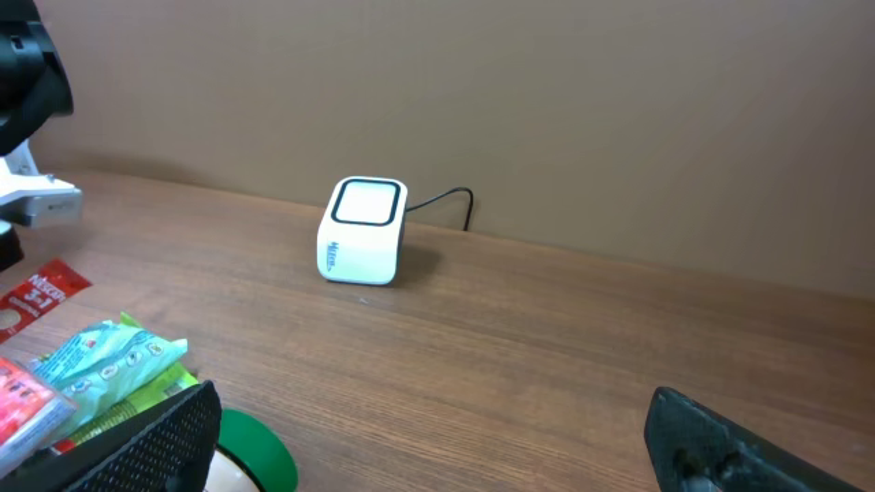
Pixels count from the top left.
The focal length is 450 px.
Question: If this photo were turned upside down, which would then appear higher in it: the green lid or the white scanner?
Answer: the green lid

Question: In a depth map from this camera where larger values mean farther, would the white scanner have a larger value than the green lid?
Answer: yes

Question: First claim: the green lid is not nearer the camera than the white scanner. Second claim: the white scanner is not nearer the camera than the green lid. Which is mistaken, the second claim or the first claim?
Answer: the first claim

